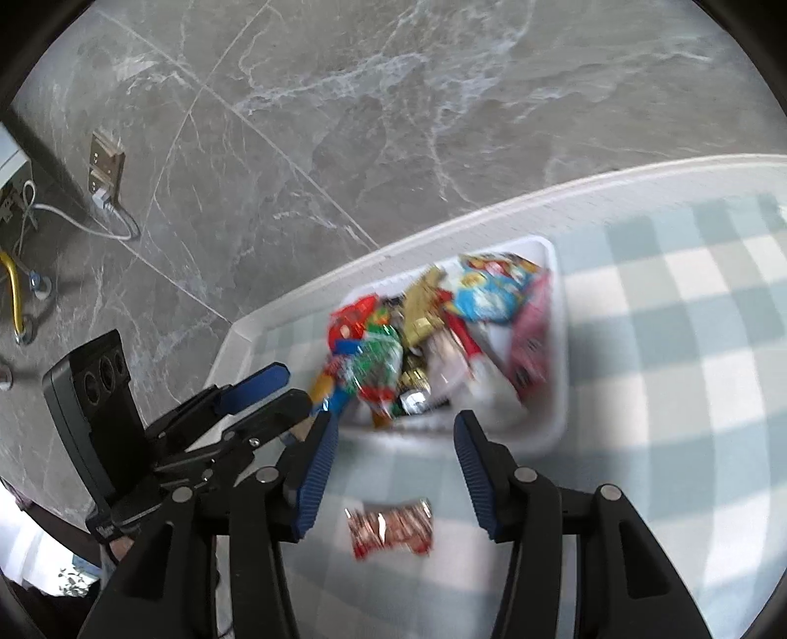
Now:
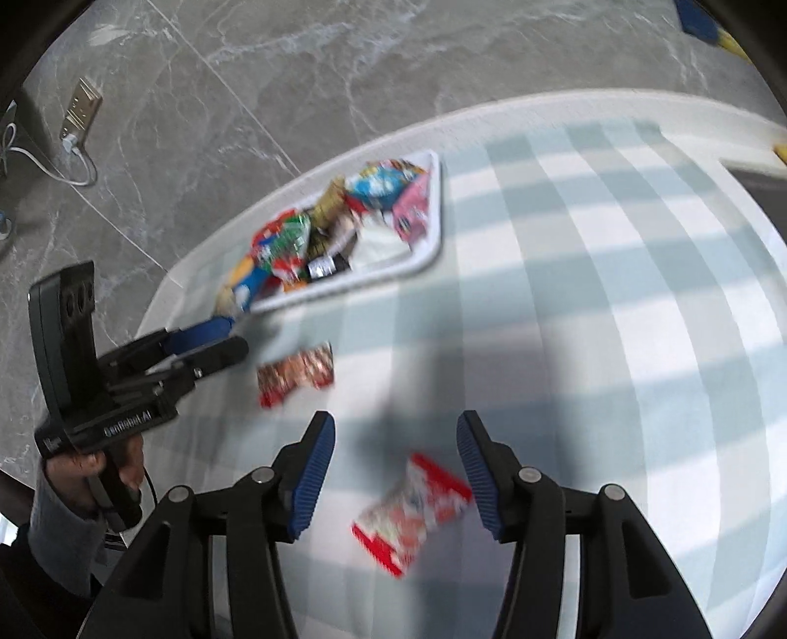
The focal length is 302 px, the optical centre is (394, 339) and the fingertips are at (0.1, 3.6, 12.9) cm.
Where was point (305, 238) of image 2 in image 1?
[396, 366]
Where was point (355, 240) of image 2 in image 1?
[461, 388]
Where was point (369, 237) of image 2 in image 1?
[479, 392]
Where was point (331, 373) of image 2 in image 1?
[430, 536]
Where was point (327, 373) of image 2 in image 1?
[426, 535]
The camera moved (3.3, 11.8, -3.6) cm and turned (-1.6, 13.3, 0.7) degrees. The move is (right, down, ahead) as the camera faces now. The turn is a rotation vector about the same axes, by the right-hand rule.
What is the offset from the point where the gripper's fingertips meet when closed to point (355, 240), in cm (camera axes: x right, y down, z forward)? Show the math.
Same point in image 1: (461, 388)
Lens distortion: small
Corrected for the turn = (461, 388) rotated by (1.6, -13.3, -0.7) degrees = (390, 378)
Shift in y = 378 - 240 = 138 px
Pixels from centre = 378 - 339 = 39 px
Depth = (focal length * move down - pixels from centre * move ahead) / shift = (302 * 11.8 - 39 * (-3.6)) / 138 = (3563.6 - (-140.4)) / 138 = 3704 / 138 = 26.8 cm
Right of the camera ~ -3.6 cm
Down from the camera ~ -9.2 cm
From the fingertips = (right, down, depth) - fingertips = (-3.6, -9.2, 26.8) - (0.1, 3.6, 12.9) = (-3.7, -12.8, 13.9) cm
Would the fingertips close on that exact spot? no
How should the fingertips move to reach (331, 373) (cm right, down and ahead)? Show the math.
Same point in image 1: (430, 536)
Lens distortion: too large to triangulate
Depth ~ 23.5 cm
Right of the camera = (x - centre x) * depth / focal length = (331 - 394) * 23.5 / 302 = -4.9 cm
Down from the camera = (y - centre y) * depth / focal length = (373 - 339) * 23.5 / 302 = 2.6 cm
From the fingertips = (right, down, depth) - fingertips = (-4.9, 2.6, 23.5) - (0.1, 3.6, 12.9) = (-5.0, -1.0, 10.6) cm
Would the fingertips close on that exact spot? no
